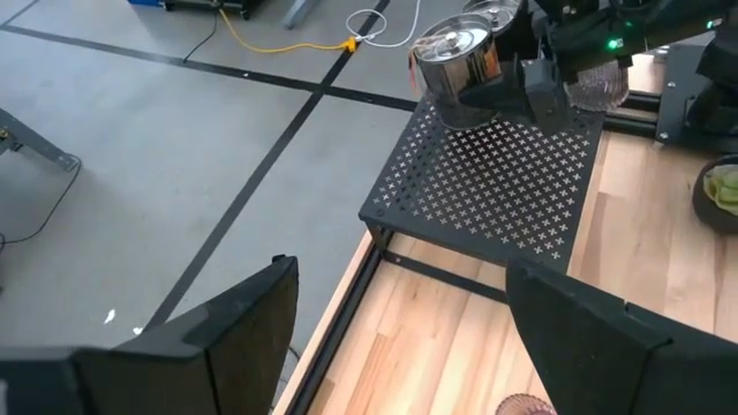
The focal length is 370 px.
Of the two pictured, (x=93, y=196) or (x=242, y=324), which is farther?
(x=93, y=196)

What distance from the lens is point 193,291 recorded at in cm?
155.9

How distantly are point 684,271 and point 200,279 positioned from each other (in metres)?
1.605

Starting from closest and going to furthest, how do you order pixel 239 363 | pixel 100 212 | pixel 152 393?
pixel 152 393, pixel 239 363, pixel 100 212

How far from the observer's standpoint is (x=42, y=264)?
1797 millimetres

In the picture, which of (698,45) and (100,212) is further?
(100,212)

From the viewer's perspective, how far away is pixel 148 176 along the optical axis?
1977 mm

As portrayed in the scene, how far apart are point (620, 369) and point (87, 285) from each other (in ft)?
6.957

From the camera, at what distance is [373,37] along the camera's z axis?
7.323 ft

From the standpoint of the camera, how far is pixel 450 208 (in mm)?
401

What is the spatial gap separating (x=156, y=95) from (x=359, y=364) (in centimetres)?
250.7

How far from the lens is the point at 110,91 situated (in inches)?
97.31

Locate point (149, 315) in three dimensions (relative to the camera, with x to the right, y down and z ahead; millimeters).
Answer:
(-925, 434, 1537)

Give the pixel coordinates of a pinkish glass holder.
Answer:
(600, 84)

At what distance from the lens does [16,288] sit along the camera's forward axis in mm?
1748

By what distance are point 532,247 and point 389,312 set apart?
21.3 centimetres

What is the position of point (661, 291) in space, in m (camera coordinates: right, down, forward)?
(0.345, 0.096, 0.440)

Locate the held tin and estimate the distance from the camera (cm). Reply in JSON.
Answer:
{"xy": [454, 69], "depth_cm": 35.2}

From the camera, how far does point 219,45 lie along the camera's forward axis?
2.514 metres
